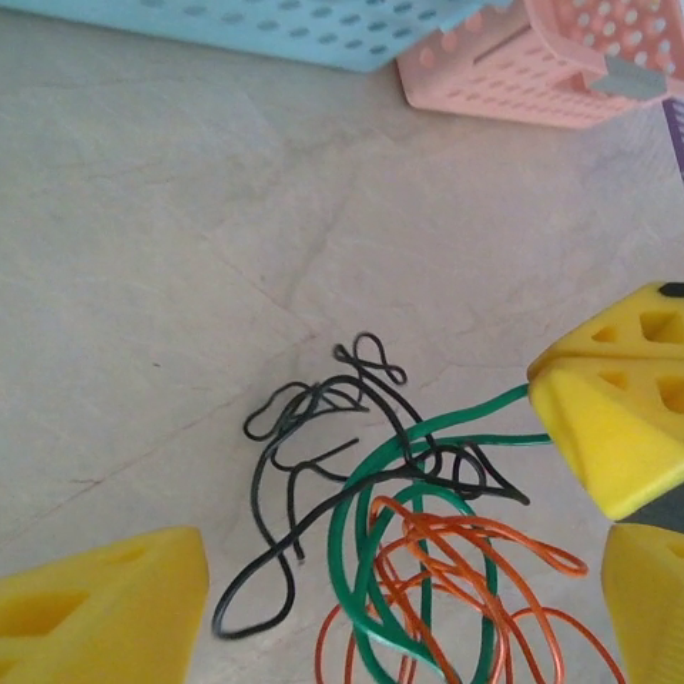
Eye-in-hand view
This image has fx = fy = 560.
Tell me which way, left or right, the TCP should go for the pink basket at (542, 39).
Right
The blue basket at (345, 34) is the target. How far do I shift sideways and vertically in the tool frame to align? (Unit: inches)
Left: 0.9 inches, up: 3.4 inches
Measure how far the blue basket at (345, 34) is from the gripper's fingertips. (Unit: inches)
Around 8.5 inches
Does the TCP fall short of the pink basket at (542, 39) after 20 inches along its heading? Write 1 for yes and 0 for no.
0
